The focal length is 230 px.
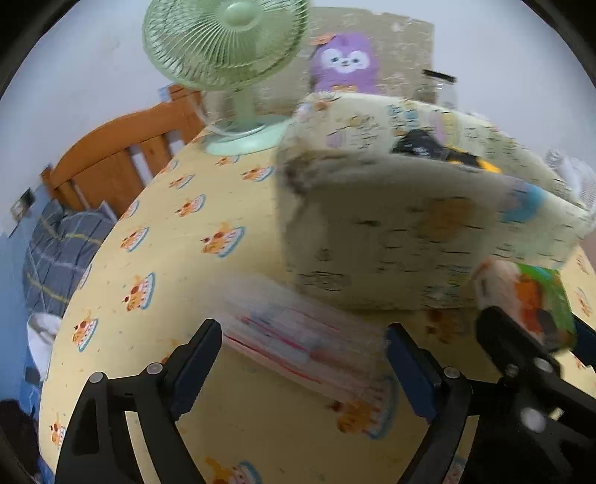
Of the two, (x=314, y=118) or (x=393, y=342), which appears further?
(x=314, y=118)

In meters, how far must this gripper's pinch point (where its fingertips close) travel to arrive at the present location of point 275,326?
0.017

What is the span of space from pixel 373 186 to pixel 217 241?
15.6cm

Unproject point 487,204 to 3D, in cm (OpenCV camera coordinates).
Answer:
(6.7, -2.0, 6.1)

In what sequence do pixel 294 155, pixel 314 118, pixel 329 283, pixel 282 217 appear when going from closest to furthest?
1. pixel 294 155
2. pixel 282 217
3. pixel 329 283
4. pixel 314 118

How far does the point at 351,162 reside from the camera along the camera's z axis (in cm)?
6.1

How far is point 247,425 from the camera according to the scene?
0.315 feet

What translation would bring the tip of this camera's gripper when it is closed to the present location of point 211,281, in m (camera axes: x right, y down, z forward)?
(-0.066, -0.019, 0.029)

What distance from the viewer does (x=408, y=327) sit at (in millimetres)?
126

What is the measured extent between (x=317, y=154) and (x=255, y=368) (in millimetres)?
112

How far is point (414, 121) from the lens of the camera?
160 mm

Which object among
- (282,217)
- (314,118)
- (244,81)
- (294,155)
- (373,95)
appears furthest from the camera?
(244,81)

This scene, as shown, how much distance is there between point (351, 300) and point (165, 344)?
0.404ft

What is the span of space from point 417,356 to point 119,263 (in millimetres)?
256

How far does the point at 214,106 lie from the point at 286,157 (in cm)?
55.5

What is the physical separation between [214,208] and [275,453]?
217 mm

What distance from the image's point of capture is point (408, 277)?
0.324ft

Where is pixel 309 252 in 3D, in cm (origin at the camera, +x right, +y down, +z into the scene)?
(0.3, -0.3, 9.0)

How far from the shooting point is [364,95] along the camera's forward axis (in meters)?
0.156

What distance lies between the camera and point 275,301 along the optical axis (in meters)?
0.146

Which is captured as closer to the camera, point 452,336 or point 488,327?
point 488,327

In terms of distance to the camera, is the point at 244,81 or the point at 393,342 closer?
the point at 393,342

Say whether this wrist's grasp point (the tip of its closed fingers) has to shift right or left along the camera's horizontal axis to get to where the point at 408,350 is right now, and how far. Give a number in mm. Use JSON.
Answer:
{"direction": "right", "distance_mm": 45}

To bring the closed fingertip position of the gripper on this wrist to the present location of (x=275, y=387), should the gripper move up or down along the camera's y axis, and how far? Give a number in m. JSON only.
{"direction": "down", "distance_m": 0.034}

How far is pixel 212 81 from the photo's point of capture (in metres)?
0.203

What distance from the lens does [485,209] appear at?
2.46 inches

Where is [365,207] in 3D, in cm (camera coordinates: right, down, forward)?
(2.0, -1.7, 6.9)
